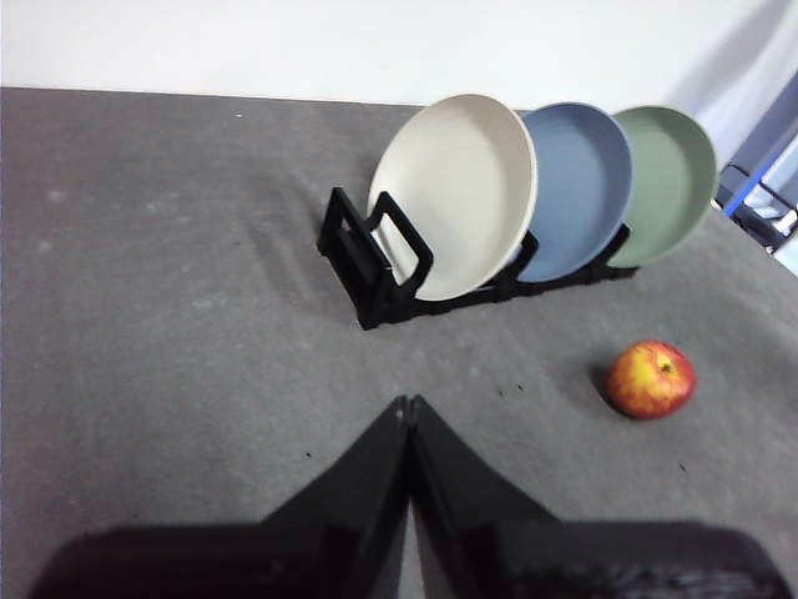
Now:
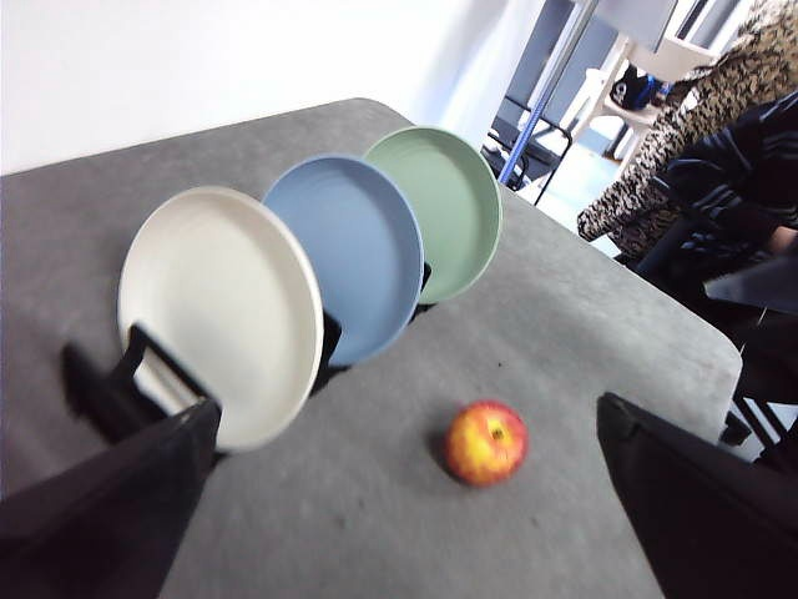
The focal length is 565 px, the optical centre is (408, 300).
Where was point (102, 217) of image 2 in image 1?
[365, 142]
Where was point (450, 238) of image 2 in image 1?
[656, 210]
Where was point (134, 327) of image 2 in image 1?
[383, 193]
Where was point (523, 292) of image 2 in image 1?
[717, 297]
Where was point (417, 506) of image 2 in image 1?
[570, 409]
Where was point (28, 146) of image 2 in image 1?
[327, 81]
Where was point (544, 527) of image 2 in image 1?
[692, 475]
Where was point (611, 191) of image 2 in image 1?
out of view
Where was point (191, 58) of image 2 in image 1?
[461, 39]
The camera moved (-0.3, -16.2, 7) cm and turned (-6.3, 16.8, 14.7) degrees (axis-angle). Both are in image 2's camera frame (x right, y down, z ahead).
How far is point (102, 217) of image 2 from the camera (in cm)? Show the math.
Match in image 1: (365, 142)
Lens distortion: small
Without the rotation = (365, 142) rotated by (6.3, -16.8, -14.7) degrees = (132, 98)
Shift in y = 98 - 217 = -119 px
Pixels from centre = 98 - 300 = -202 px
Depth = (focal length · move down - pixels from centre · move ahead) / shift = (565 · (-16.2) - (-202) · 7) / (-119) = (-9153 - (-1414)) / (-119) = -7739 / (-119) = 65.0 cm
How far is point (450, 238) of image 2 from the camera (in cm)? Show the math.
Match in image 1: (656, 210)
Lens distortion: small
Without the rotation = (656, 210) rotated by (6.3, -16.8, -14.7) degrees = (446, 117)
Shift in y = 117 - 238 = -121 px
Pixels from centre = 117 - 300 = -183 px
Depth = (focal length · move down - pixels from centre · move ahead) / shift = (565 · (-16.2) - (-183) · 7) / (-121) = (-9153 - (-1281)) / (-121) = -7872 / (-121) = 65.1 cm
